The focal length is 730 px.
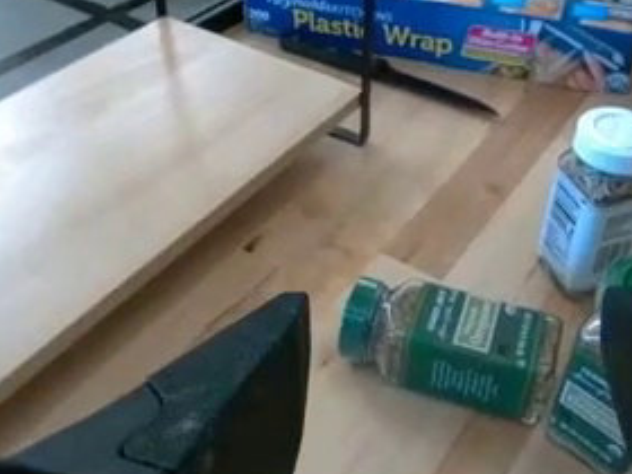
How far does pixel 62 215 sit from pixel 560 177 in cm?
28.1

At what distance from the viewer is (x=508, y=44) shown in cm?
58.9

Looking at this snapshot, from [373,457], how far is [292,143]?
205 millimetres

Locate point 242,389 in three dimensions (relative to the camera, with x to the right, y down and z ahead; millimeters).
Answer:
(-7, 15, 76)

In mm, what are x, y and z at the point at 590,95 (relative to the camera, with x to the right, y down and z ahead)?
(227, -117, 582)

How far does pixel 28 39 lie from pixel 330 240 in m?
2.184

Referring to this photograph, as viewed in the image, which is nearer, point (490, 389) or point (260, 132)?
point (490, 389)

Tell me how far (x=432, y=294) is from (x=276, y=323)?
289 mm

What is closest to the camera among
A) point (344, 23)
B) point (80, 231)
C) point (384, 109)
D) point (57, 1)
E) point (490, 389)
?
point (490, 389)

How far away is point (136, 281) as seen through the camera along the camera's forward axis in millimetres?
395

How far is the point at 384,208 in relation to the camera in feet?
1.604

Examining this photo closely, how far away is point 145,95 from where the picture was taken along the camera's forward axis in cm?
51.7

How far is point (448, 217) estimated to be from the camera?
48.1 cm

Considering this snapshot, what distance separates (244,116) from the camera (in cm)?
49.6

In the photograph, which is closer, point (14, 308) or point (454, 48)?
point (14, 308)

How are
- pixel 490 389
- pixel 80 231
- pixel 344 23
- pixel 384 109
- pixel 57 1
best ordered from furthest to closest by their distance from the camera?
pixel 57 1
pixel 344 23
pixel 384 109
pixel 80 231
pixel 490 389

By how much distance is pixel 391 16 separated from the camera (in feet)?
2.011

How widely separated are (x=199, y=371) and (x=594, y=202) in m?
0.337

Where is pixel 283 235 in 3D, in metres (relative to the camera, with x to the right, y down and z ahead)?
(-0.020, -0.001, 0.473)

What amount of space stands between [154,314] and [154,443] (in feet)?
1.226

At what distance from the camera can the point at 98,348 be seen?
41.3 centimetres

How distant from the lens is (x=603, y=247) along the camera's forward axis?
0.393 meters
